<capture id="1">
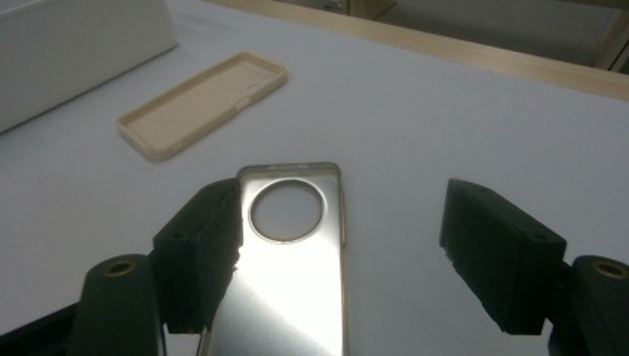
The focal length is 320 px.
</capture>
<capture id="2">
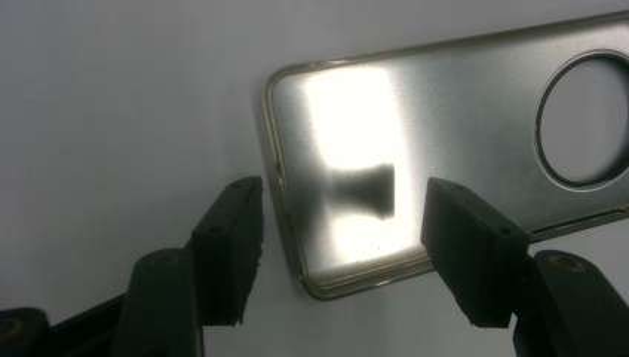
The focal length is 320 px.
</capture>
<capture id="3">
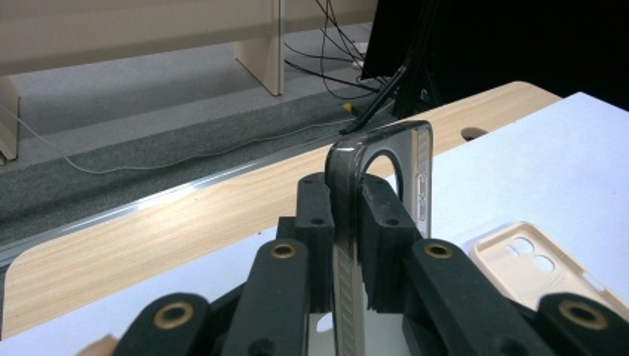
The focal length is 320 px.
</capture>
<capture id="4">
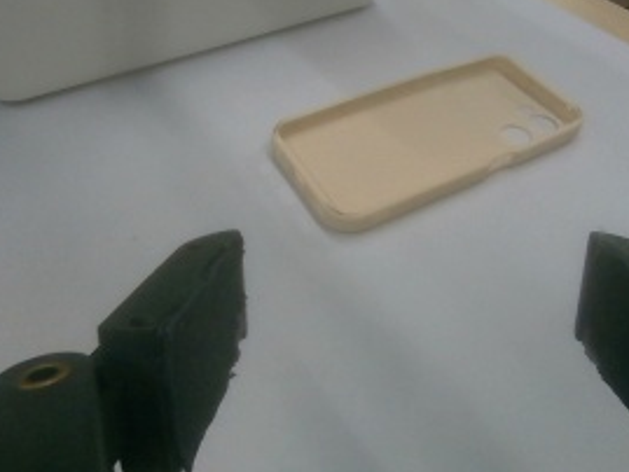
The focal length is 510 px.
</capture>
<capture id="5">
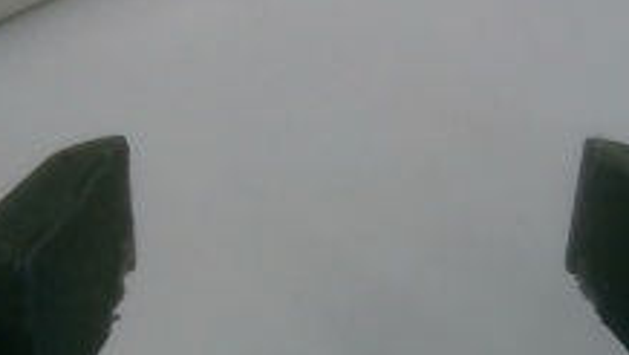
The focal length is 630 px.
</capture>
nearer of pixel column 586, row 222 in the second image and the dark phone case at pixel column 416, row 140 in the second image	the dark phone case at pixel column 416, row 140 in the second image
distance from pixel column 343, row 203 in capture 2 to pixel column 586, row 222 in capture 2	113 mm
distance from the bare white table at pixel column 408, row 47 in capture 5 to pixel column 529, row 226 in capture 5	121 mm
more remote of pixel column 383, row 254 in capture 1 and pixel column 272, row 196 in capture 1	pixel column 272, row 196 in capture 1
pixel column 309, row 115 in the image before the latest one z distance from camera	278 mm
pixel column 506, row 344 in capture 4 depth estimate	199 mm
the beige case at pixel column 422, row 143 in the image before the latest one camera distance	274 mm
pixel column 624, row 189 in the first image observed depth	225 mm
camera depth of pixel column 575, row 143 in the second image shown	137 mm
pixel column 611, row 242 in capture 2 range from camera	150 mm
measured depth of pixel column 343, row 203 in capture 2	121 mm
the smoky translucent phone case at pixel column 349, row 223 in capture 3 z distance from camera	97 mm
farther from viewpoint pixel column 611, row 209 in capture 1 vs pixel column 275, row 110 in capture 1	pixel column 275, row 110 in capture 1
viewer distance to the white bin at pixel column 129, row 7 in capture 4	284 mm
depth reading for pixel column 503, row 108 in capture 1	294 mm
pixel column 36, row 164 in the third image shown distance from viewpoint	1279 mm
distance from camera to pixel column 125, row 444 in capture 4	71 mm
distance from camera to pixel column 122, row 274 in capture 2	110 mm
